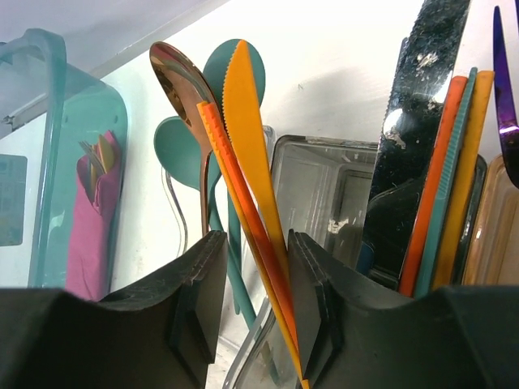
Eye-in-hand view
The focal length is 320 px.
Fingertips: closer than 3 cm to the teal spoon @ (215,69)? Nope.
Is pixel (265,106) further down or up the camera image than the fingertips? Up.
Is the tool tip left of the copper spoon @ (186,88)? Nope.
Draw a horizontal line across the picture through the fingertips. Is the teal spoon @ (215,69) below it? Nope.
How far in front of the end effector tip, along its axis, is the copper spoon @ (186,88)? 3.7 cm.
